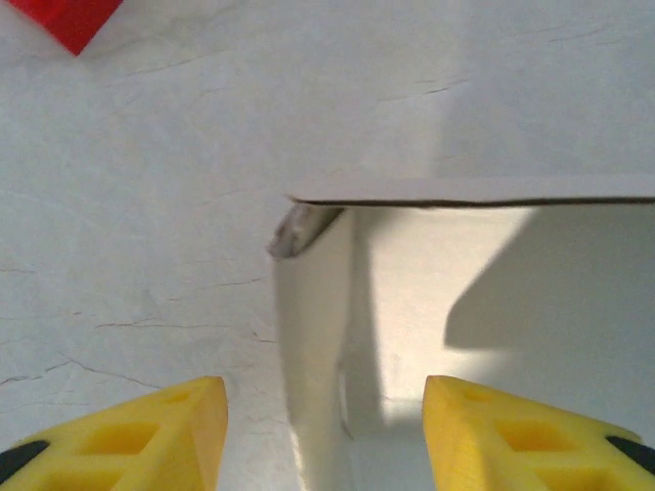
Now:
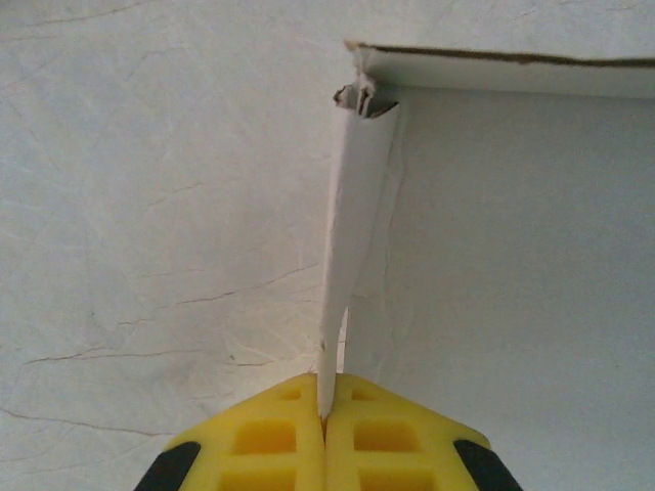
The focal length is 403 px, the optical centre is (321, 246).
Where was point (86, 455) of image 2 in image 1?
hidden
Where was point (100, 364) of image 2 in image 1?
[151, 332]
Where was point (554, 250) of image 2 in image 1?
[549, 254]
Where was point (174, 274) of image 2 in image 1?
[213, 262]
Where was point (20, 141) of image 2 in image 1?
[109, 157]
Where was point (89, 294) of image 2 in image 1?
[147, 274]
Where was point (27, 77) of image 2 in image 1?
[118, 111]
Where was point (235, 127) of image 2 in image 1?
[267, 146]
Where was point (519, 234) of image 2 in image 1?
[514, 239]
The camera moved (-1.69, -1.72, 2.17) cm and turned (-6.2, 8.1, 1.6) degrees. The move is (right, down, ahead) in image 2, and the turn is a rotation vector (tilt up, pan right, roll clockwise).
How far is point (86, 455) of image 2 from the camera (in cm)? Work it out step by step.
Same point in image 1: hidden, so can't triangulate
Estimated depth ≈ 11.9 cm
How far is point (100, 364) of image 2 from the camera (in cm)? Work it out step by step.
Same point in image 1: (151, 332)
Lens distortion: small
Corrected for the turn = (151, 332) rotated by (6.2, -8.1, -1.6) degrees = (85, 298)
Parallax in y = 298 − 364 = -66 px
Pixels from centre = 298 − 246 = 52 px
Depth = (focal length × move down − pixels from centre × move ahead) ÷ parallax = (403 × (-1.72) − 52 × 2.17) ÷ (-66) = (-693.16 − 112.84) ÷ (-66) = -806 ÷ (-66) = 12.2 cm
